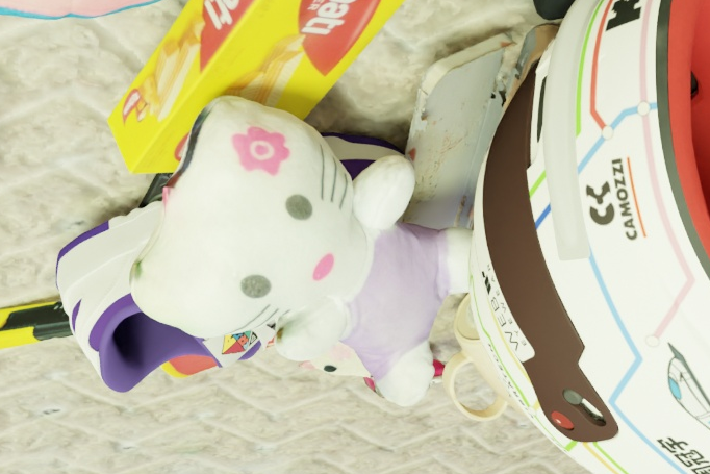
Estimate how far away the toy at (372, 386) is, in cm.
81.5
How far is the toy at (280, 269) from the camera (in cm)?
54.6
